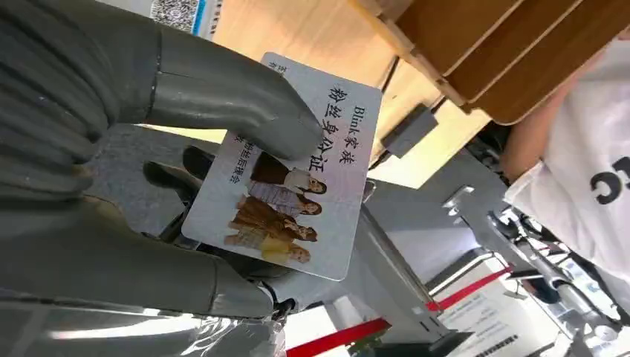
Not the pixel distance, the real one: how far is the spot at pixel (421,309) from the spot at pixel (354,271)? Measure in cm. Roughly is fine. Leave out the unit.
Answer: 32
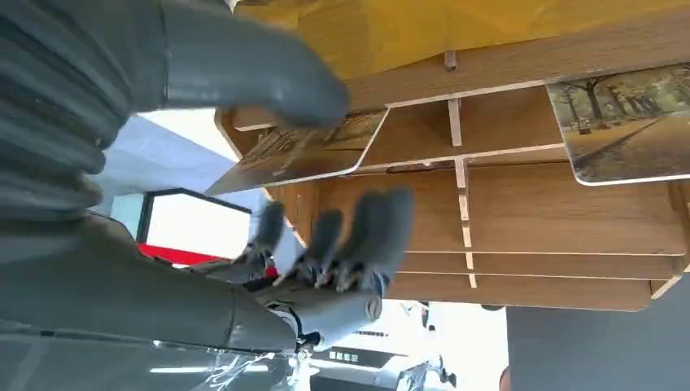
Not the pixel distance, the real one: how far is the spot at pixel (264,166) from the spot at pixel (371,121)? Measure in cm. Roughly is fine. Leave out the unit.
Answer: 4
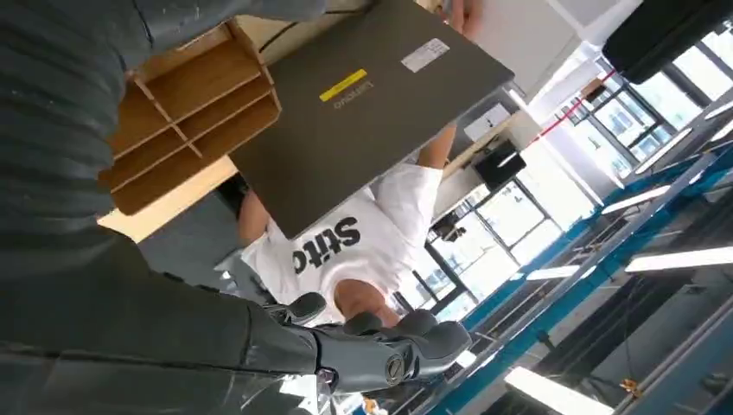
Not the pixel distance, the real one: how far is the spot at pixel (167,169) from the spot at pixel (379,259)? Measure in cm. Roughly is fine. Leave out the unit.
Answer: 68
